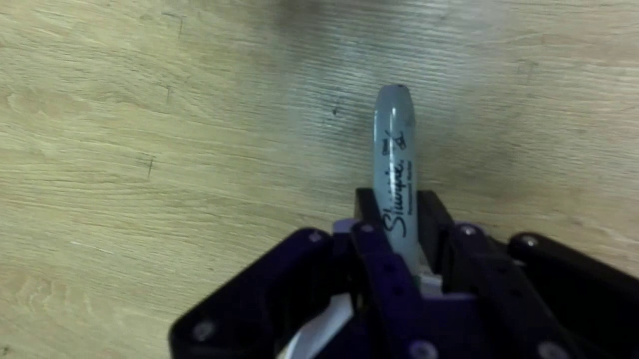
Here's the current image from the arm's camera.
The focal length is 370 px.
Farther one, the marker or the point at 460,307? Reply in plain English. Of the two, the marker and the point at 460,307, the farther is the marker.
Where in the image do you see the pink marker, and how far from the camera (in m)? I can't find the pink marker in this picture.
